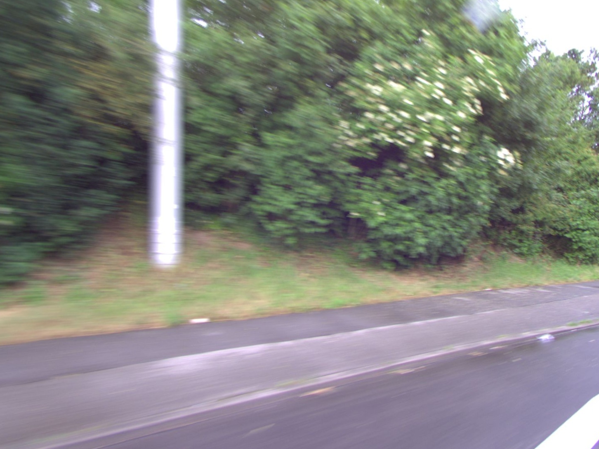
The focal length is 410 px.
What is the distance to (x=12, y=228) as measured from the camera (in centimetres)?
568

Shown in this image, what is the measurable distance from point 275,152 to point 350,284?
2.76 m

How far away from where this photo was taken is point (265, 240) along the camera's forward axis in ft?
27.9

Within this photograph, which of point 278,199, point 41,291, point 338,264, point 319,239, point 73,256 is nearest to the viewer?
point 41,291

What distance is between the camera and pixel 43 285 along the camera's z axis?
6.03 metres

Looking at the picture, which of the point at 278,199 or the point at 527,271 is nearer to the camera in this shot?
the point at 278,199

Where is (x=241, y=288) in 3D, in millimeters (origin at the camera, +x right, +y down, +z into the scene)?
(-952, 1026, 6844)

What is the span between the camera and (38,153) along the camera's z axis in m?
5.53

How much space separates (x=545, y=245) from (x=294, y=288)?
981cm

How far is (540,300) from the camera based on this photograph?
7.55 metres

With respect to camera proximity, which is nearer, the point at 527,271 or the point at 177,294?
the point at 177,294

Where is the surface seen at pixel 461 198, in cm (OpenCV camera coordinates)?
(344, -54, 845)

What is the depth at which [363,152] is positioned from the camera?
8044 mm

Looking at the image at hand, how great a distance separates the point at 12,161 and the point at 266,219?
495 cm

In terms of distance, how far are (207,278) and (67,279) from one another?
6.64ft

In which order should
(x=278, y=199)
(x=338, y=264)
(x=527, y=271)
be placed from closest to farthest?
(x=278, y=199), (x=338, y=264), (x=527, y=271)

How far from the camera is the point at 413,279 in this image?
29.2 feet

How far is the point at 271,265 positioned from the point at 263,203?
116 centimetres

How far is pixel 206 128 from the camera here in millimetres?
7727

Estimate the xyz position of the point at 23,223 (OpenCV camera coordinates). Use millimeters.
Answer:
(-3978, -12, 6236)

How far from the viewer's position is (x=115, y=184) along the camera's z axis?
7.39 m

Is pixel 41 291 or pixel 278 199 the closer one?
pixel 41 291

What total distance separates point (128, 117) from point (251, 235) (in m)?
3.09
